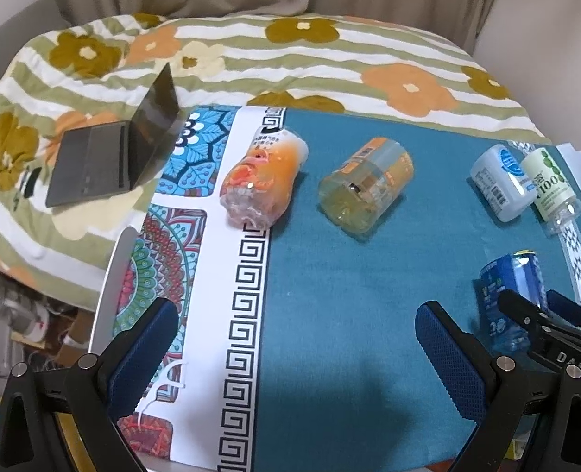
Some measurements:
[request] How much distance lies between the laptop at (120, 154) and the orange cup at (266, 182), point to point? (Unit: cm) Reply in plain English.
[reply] Looks like 53.7 cm.
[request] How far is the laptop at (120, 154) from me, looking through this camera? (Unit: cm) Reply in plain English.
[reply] That's 56.6 cm.
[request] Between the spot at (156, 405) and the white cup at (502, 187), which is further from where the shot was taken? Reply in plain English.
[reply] I think the white cup at (502, 187).
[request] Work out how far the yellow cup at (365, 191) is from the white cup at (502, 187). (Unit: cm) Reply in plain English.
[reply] About 17.1 cm, straight-line.
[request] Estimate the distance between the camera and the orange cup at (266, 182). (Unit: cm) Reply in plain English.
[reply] It's 21.9 cm away.
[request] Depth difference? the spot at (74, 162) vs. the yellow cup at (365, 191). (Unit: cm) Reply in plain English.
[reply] 29.5 cm, approximately.
